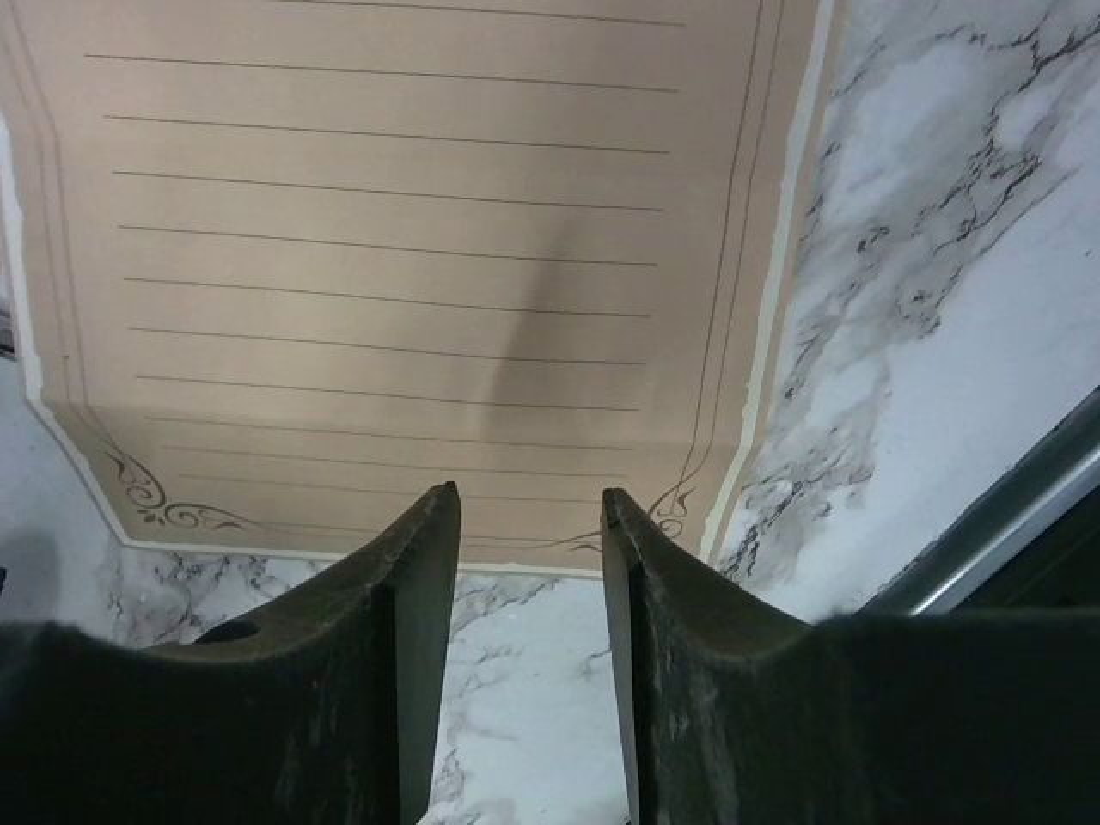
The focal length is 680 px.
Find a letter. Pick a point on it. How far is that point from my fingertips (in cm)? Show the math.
Where the fingertips would meet: at (528, 505), depth ≈ 14.9 cm
Letter: at (430, 258), depth ≈ 16.8 cm
Forward = object depth - fingertip depth = 16.8 - 14.9 = 1.9 cm
Right of the fingertips ≈ -2.5 cm
Down from the fingertips ≈ -5.9 cm
Total distance = sqrt(forward^2 + right^2 + down^2) = sqrt(1.9^2 + (-2.5)^2 + (-5.9)^2) = 6.7 cm
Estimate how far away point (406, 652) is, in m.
0.098
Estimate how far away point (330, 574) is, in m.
0.098
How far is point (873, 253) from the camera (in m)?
0.165
